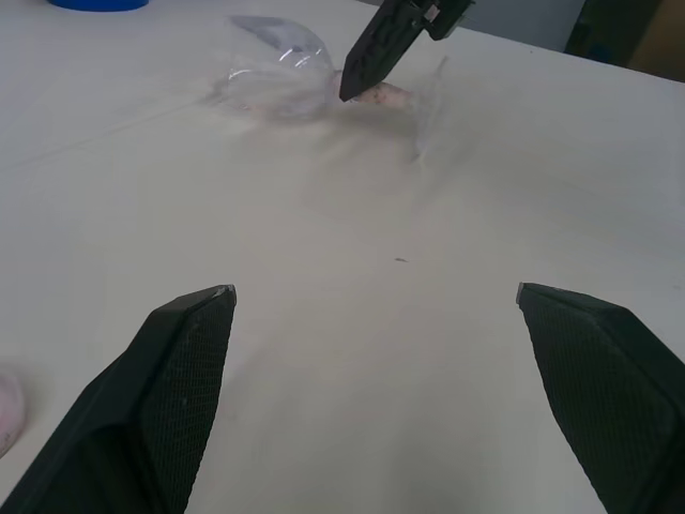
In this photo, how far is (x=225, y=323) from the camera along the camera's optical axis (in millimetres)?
97

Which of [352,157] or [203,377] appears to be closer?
[203,377]

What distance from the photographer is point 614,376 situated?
67mm

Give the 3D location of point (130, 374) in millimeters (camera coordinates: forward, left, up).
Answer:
(63, 32, -17)

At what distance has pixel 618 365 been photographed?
6.7cm

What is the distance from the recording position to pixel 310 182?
0.270 m

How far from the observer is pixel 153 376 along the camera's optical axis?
0.062 m

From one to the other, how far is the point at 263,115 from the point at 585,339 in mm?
303

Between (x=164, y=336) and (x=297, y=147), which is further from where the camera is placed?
(x=297, y=147)

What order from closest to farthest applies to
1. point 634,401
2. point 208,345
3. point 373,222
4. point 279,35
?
point 634,401
point 208,345
point 373,222
point 279,35

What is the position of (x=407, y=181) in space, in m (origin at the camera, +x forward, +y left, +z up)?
(0.280, -0.044, 0.052)

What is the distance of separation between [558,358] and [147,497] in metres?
0.078

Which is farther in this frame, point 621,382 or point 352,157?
point 352,157

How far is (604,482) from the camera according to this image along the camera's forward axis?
0.070m

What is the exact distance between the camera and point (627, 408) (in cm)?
6.4

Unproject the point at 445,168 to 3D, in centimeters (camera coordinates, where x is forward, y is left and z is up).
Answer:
(29.6, -7.4, 6.5)

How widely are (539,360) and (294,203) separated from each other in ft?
0.599

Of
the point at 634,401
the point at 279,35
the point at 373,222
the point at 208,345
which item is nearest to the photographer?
the point at 634,401

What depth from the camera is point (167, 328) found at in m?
0.072

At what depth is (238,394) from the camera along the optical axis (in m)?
0.126

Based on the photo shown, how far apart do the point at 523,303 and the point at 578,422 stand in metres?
0.032

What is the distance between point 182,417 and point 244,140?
0.260 m

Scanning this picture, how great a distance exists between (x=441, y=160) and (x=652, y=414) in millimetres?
264
